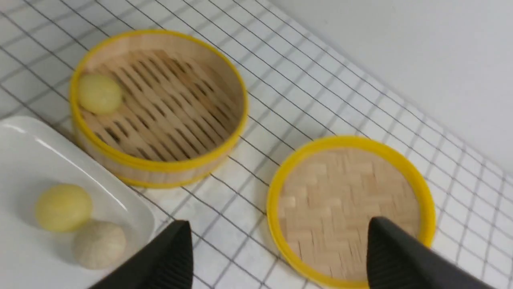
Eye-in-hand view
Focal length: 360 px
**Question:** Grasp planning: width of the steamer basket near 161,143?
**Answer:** 8.7 inches

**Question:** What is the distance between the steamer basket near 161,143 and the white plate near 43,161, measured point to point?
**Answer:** 5.4 inches

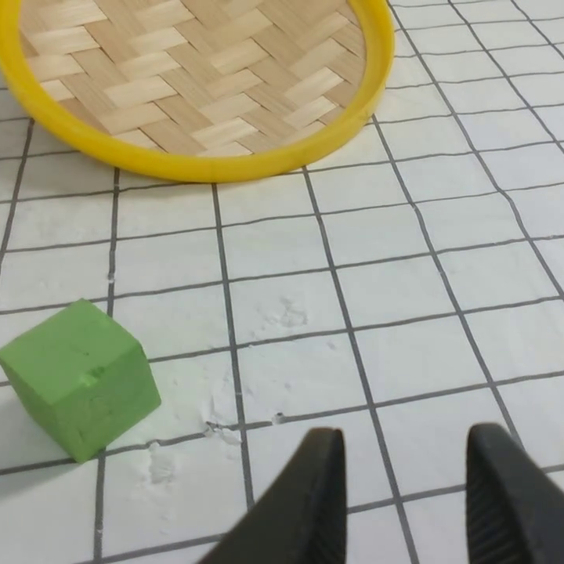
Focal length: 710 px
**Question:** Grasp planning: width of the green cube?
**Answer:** 1.8 inches

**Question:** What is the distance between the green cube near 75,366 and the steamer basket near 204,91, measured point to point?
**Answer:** 8.7 inches

